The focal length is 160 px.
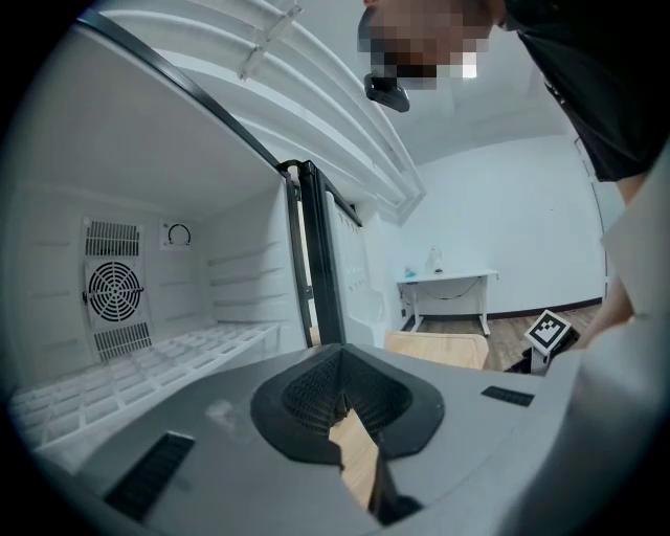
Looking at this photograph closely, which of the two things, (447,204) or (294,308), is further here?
(447,204)

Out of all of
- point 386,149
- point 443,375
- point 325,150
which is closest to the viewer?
point 443,375

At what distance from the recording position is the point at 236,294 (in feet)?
0.82

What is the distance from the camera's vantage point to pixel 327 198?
26.3 cm

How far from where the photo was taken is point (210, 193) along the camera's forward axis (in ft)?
0.65

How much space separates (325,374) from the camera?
85 mm

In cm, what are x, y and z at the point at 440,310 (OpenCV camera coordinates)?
(149.7, 62.7, 205.8)

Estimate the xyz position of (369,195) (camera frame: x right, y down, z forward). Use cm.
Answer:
(32.9, -78.4, 160.1)

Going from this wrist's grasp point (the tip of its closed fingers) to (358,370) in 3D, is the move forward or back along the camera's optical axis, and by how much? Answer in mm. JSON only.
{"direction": "back", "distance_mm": 25}

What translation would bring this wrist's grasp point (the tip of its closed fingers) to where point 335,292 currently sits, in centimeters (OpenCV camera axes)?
(-1.2, -1.5, 13.1)

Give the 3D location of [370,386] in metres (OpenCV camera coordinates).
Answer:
(0.018, 0.067, 0.075)

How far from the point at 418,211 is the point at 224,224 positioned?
2549 mm

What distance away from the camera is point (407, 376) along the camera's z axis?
0.208 feet

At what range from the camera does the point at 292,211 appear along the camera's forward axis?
0.24 metres

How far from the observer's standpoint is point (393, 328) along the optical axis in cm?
173.7

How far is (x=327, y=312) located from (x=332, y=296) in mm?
26

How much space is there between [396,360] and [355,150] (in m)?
1.52

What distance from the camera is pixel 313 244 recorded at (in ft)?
0.78

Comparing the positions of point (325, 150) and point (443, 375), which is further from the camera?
point (325, 150)

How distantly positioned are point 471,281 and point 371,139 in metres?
2.11

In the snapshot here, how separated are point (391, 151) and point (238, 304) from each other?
69.56 inches

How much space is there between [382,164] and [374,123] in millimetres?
546

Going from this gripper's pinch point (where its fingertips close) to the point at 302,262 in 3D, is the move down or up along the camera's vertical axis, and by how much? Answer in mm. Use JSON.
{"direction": "up", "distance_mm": 62}

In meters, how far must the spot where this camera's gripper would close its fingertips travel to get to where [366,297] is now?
0.45

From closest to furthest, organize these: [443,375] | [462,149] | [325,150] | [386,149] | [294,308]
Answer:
1. [443,375]
2. [294,308]
3. [325,150]
4. [386,149]
5. [462,149]

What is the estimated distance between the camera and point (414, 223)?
225.9 cm

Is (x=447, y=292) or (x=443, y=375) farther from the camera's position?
(x=447, y=292)
